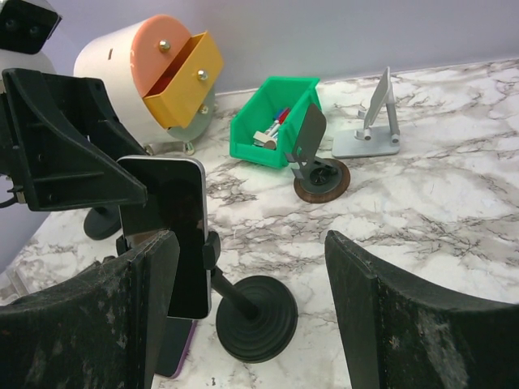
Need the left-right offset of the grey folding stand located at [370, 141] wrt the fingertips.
192 mm right.
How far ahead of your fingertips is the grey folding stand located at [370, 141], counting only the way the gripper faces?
338 mm.
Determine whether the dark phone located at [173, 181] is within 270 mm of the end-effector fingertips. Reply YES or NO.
YES.
